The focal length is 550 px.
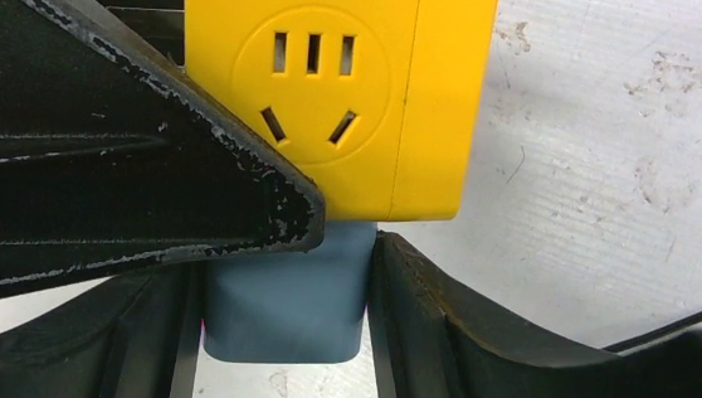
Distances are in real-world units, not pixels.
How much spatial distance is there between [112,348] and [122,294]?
2.2 centimetres

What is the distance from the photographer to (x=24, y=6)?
79 millimetres

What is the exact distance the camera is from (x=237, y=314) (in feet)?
0.425

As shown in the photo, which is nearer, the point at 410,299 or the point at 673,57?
the point at 410,299

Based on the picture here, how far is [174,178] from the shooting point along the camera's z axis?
9.7 centimetres

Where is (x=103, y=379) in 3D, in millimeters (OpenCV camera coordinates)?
(-32, 23, 68)

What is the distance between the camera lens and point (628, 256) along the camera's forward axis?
9.48 inches

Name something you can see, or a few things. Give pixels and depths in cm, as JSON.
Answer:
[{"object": "blue-grey plug", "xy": [283, 294], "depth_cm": 12.9}, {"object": "yellow cube", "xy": [334, 61], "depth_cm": 10.1}]

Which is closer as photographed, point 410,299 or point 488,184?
point 410,299

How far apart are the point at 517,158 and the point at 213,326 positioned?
0.575ft

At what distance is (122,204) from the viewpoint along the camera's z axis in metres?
0.097

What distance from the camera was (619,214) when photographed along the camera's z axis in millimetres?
243

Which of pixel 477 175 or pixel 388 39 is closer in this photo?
pixel 388 39

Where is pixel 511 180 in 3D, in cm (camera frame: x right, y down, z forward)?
(7.3, -0.9, 25.9)

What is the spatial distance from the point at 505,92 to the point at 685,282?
4.25 inches

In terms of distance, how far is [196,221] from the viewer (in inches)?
4.01

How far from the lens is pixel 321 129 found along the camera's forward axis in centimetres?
10.6

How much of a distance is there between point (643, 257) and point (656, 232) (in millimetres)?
12
